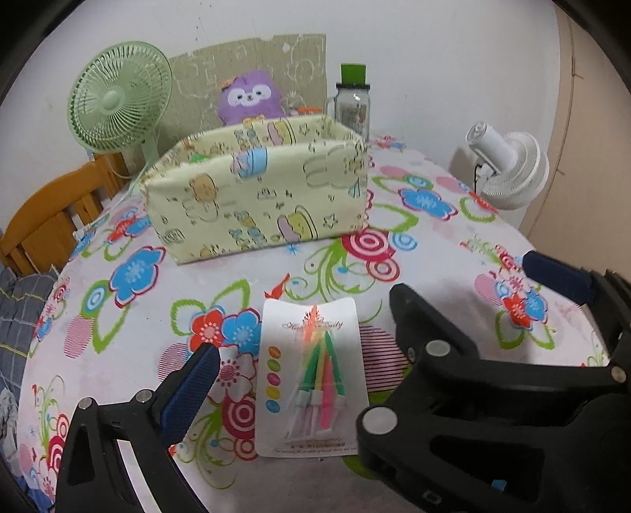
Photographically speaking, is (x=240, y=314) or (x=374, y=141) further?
(x=374, y=141)

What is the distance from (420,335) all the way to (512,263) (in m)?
0.237

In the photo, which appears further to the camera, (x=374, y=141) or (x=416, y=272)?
(x=374, y=141)

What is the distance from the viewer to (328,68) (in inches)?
17.13

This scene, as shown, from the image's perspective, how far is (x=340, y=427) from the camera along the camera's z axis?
4.72 inches

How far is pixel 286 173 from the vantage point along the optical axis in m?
0.177

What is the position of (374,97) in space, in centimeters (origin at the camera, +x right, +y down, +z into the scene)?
(15.1, -47.8, 51.0)

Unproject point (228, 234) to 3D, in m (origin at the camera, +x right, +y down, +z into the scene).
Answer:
(-0.081, -0.038, 0.207)

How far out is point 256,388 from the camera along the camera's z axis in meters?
0.136

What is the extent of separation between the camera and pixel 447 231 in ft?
0.818

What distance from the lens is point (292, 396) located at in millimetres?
134

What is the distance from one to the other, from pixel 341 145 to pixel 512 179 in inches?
25.74

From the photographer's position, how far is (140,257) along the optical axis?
23.9 centimetres

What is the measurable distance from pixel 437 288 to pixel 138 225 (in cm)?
40.2

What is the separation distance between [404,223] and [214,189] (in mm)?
200

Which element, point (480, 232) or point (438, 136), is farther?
point (438, 136)

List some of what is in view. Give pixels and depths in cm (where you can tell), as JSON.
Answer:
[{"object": "flowered tablecloth", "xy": [426, 221], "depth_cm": 26.2}, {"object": "wooden chair", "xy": [51, 213]}, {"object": "pale yellow fabric box", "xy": [256, 197], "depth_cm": 18.6}, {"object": "green desk fan", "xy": [118, 99]}]

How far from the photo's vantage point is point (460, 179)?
750 mm
